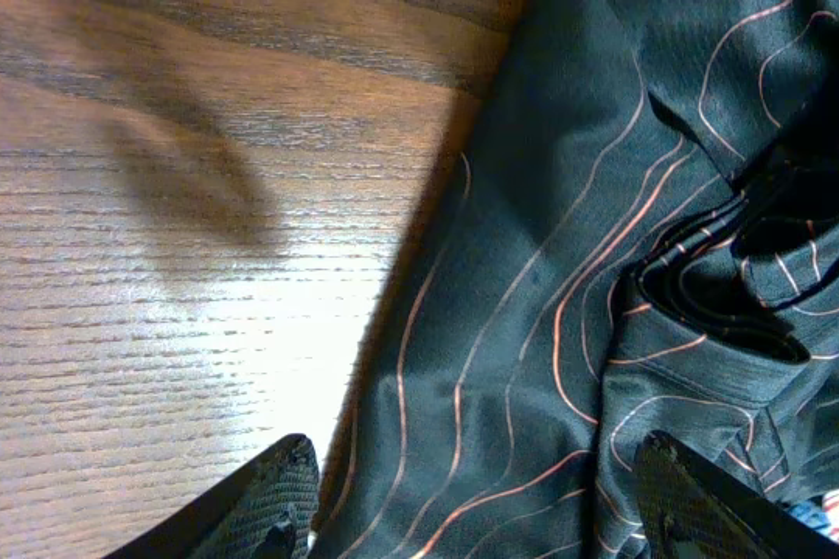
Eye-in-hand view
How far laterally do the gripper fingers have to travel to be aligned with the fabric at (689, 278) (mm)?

For the fabric at (689, 278): 65 mm to the right.

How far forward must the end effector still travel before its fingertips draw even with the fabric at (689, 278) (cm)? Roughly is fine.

I'd say 7 cm.

